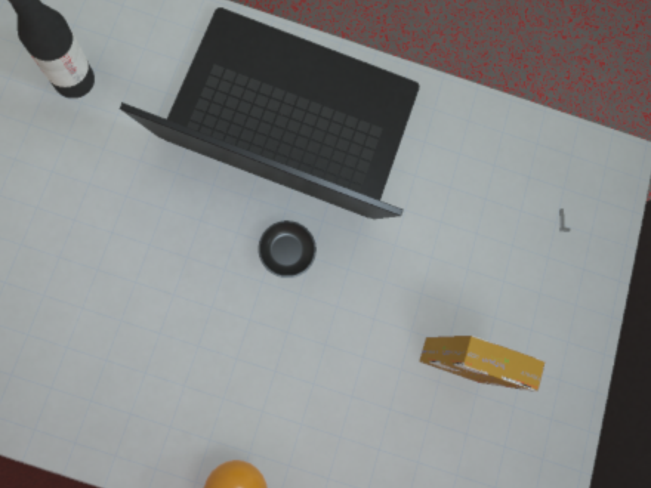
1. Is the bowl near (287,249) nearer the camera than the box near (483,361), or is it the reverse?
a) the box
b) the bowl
a
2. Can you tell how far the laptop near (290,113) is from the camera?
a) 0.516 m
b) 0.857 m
b
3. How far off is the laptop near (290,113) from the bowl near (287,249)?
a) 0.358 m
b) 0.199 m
b
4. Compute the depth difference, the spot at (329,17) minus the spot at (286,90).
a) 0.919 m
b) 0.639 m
a
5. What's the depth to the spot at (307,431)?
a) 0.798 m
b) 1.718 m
a
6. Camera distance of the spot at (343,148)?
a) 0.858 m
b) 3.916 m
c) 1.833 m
a
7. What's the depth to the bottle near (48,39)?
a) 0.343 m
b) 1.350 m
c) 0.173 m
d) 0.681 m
d
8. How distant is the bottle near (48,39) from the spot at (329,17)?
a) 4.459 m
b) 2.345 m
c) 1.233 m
c
